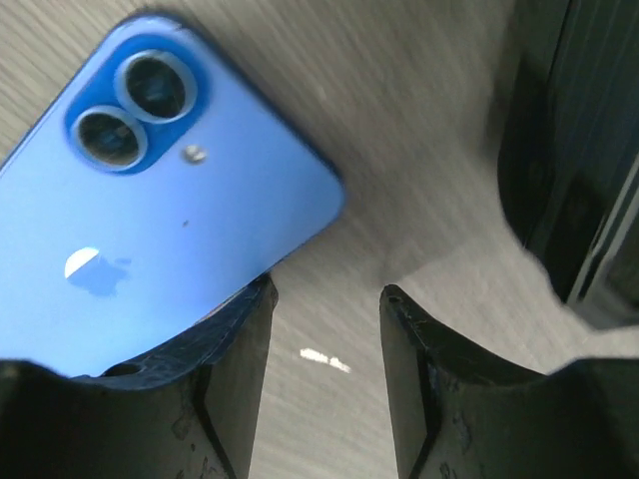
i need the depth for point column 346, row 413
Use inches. 8.4 in
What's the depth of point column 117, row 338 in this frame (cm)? 15.2 cm
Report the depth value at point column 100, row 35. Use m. 0.097 m
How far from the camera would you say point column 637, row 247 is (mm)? 80 mm
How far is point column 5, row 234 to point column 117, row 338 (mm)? 50 mm
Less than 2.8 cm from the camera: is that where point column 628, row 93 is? no
